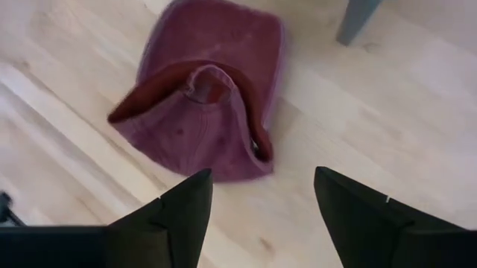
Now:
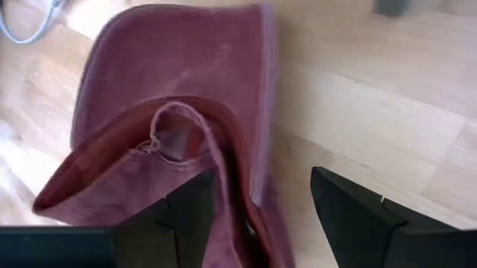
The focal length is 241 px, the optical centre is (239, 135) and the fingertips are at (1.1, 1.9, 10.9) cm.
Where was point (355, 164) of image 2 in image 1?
[312, 119]
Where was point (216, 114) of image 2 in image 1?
[237, 78]
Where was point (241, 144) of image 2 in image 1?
[255, 99]
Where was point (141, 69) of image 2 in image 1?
[188, 37]
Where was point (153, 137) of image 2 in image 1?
[192, 85]
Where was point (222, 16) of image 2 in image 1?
[249, 14]
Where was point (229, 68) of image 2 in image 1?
[249, 51]
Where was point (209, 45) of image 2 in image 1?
[236, 32]
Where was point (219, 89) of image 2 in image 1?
[240, 62]
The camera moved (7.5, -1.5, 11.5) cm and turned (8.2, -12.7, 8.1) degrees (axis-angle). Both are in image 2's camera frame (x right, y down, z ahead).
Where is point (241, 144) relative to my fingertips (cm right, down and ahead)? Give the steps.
In image 1: (255, 99)
Lens distortion: small
Without the rotation = (255, 99) rotated by (-8.2, 12.7, -8.1) degrees = (307, 127)
Shift in x = 307 - 241 = 66 px
Pixels from centre = 307 - 239 = 68 px
Depth = (focal length · move right - pixels from centre · move ahead) / shift = (241 · 7.5 - 68 · 11.5) / 66 = (1807.5 - 782) / 66 = 1025.5 / 66 = 15.5 cm
Right of the camera = (x - centre x) · depth / focal length = (241 - 239) · 15.5 / 241 = 0.1 cm
Down from the camera = (y - centre y) · depth / focal length = (144 - 135) · 15.5 / 241 = 0.6 cm
Offset = (right, down, depth) - fingertips = (0.1, 0.6, 15.5) - (1.1, 1.9, 10.9) = (-1.0, -1.3, 4.6) cm
Would the fingertips close on that exact spot? no
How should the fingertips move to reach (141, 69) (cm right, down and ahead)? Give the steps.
In image 1: (188, 37)
Lens distortion: small
Without the rotation = (188, 37) rotated by (-8.2, 12.7, -8.1) degrees = (233, 81)
Shift in x = 233 - 141 = 92 px
Pixels from centre = 233 - 239 = -6 px
Depth = (focal length · move right - pixels from centre · move ahead) / shift = (241 · 7.5 - (-6) · 11.5) / 92 = (1807.5 - (-69)) / 92 = 1876.5 / 92 = 20.4 cm
Right of the camera = (x - centre x) · depth / focal length = (141 - 239) · 20.4 / 241 = -8.3 cm
Down from the camera = (y - centre y) · depth / focal length = (69 - 135) · 20.4 / 241 = -5.6 cm
Offset = (right, down, depth) - fingertips = (-8.3, -5.6, 20.4) - (1.1, 1.9, 10.9) = (-9.4, -7.5, 9.5) cm
Would the fingertips close on that exact spot? no
